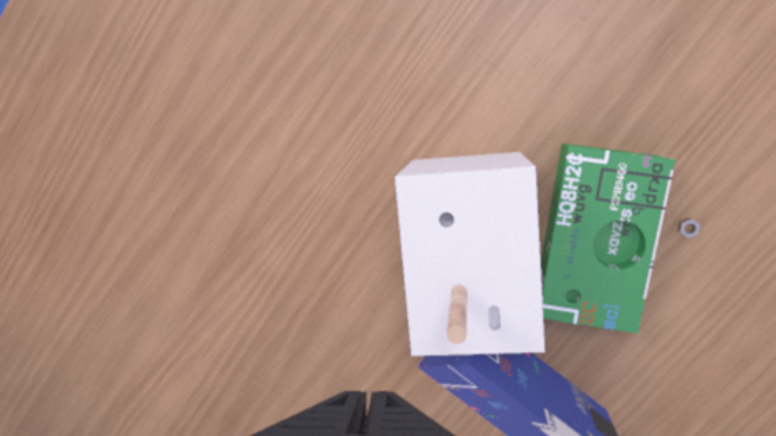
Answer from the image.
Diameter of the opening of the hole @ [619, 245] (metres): 0.03
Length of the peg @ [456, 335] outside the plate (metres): 0.05
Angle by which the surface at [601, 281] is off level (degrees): 0
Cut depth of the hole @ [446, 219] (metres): 0.01
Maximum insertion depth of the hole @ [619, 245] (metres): 0.01
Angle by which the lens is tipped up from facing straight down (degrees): 15
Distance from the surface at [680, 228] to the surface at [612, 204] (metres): 0.05
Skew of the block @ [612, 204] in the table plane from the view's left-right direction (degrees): 83
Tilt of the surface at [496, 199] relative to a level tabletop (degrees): 0
